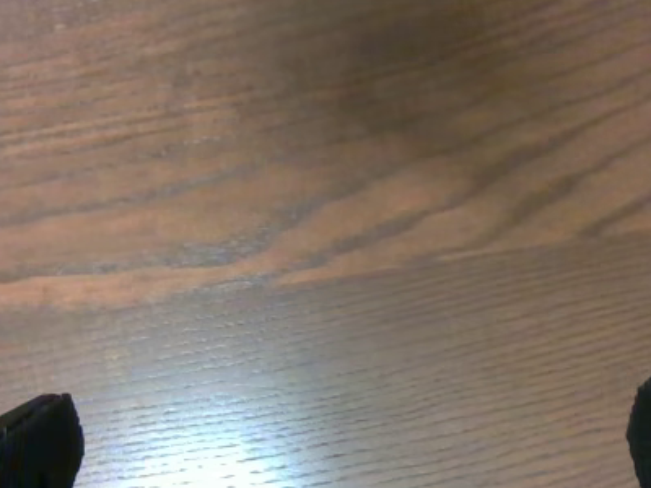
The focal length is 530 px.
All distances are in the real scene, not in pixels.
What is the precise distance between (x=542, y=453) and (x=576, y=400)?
28 millimetres

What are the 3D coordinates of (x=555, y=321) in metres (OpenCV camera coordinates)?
(0.105, 0.035, 0.239)

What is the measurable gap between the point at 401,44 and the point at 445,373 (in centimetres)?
15.2

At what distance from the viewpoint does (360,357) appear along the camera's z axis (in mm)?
240

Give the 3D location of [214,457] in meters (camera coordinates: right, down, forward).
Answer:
(-0.050, 0.097, 0.240)

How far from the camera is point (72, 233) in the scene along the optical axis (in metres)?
0.243

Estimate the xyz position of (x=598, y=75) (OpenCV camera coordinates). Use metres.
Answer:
(0.126, -0.078, 0.240)

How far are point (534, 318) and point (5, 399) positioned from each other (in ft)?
0.801

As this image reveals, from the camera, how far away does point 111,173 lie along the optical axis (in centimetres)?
24.3

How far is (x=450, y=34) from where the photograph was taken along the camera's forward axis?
0.242 m

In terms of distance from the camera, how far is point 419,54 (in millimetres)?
242

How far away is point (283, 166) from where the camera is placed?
0.793 feet

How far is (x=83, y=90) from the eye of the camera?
24.4cm

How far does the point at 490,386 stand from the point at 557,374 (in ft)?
0.102

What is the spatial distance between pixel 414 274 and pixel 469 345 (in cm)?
4.1

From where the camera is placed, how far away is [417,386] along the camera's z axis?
0.785 ft

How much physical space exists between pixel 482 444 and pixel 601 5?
210 mm

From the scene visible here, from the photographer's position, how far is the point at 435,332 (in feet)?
0.786
